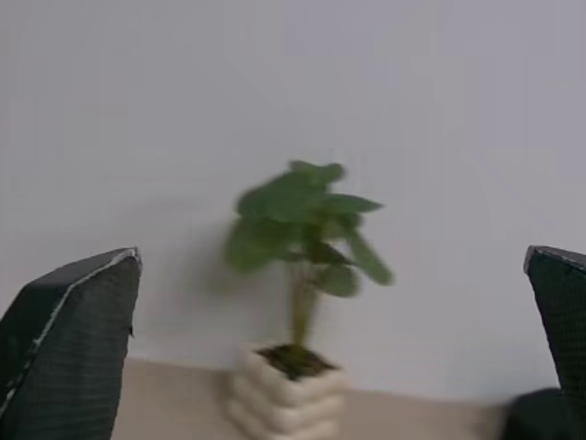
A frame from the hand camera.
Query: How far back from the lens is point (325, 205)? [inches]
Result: 21.5 inches.
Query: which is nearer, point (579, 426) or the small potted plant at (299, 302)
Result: Point (579, 426).
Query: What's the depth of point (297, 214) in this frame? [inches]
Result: 19.9 inches.
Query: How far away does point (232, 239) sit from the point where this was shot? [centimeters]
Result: 52.9 centimeters.
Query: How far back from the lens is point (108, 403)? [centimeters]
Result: 8.5 centimeters.
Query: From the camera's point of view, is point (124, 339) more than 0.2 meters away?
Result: Nope.
